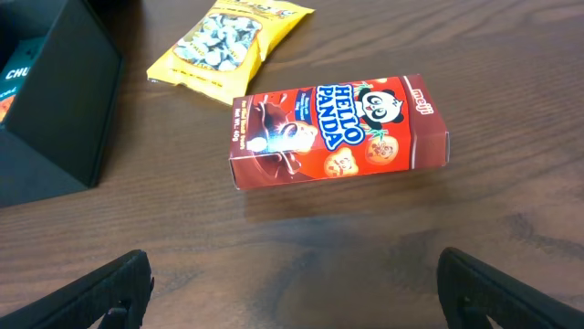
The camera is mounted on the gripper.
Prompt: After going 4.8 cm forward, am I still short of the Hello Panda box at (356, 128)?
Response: Yep.

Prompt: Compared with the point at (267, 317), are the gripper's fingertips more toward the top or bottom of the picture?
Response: The gripper's fingertips are closer to the top edge than the point at (267, 317).

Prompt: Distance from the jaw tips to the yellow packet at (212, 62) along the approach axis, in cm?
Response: Something like 22 cm.

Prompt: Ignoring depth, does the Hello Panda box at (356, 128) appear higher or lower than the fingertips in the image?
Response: In the image, the Hello Panda box at (356, 128) appears higher than the fingertips.

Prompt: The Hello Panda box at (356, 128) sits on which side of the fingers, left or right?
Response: I'm going with right.

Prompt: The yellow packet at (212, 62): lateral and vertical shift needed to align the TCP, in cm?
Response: Move 7 cm to the left and 4 cm up.

